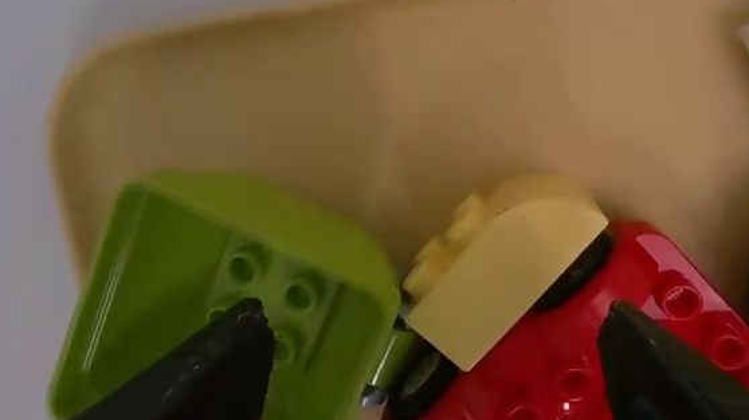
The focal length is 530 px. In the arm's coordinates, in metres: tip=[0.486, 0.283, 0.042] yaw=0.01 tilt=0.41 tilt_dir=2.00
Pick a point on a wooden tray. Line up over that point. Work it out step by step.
Wooden tray: pixel (325, 81)
Spot straight below the gripper: (452, 279)
Offset right in the image ≈ -0.040 m
Offset up in the image ≈ 0.046 m
Image right, in the arm's axes = (cos(yaw), sin(yaw)) = (cos(0.01), sin(0.01)) = (1.000, 0.010)
Image up, in the arm's axes = (-sin(yaw), cos(yaw)) = (-0.010, 1.000)
Move = offset right × image right + offset up × image up = -0.040 × (1.000, 0.010) + 0.046 × (-0.010, 1.000) = (-0.040, 0.046) m
Goal = tip + move = (0.486, 0.283) + (-0.040, 0.046) = (0.446, 0.329) m
Length of the move = √((-0.040)² + 0.046²) = 0.061 m
Lined up to begin with (within 0.02 m)? 0.061 ≥ 0.02, so no
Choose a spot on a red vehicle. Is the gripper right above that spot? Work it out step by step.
Red vehicle: pixel (553, 391)
Spot straight below the gripper: (452, 279)
Offset right in the image ≈ 0.023 m
Offset up in the image ≈ -0.027 m
Image right, in the arm's axes = (cos(yaw), sin(yaw)) = (cos(0.01), sin(0.01)) = (1.000, 0.010)
Image up, in the arm's axes = (-sin(yaw), cos(yaw)) = (-0.010, 1.000)
Move = offset right × image right + offset up × image up = 0.023 × (1.000, 0.010) + (-0.027) × (-0.010, 1.000) = (0.023, -0.027) m
Goal = tip + move = (0.486, 0.283) + (0.023, -0.027) = (0.509, 0.256) m
Length of the move = √(0.023² + (-0.027)²) = 0.035 m
Lined up (within 0.02 m)? 0.035 ≥ 0.02, so no
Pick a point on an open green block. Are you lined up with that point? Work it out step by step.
Open green block: pixel (353, 242)
Spot straight below the gripper: (452, 279)
Offset right in the image ≈ -0.025 m
Offset up in the image ≈ 0.006 m
Image right, in the arm's axes = (cos(yaw), sin(yaw)) = (cos(0.01), sin(0.01)) = (1.000, 0.010)
Image up, in the arm's axes = (-sin(yaw), cos(yaw)) = (-0.010, 1.000)
Move = offset right × image right + offset up × image up = -0.025 × (1.000, 0.010) + 0.006 × (-0.010, 1.000) = (-0.025, 0.006) m
Goal = tip + move = (0.486, 0.283) + (-0.025, 0.006) = (0.461, 0.289) m
Length of the move = √((-0.025)² + 0.006²) = 0.026 m
Lined up (within 0.02 m)? 0.026 ≥ 0.02, so no
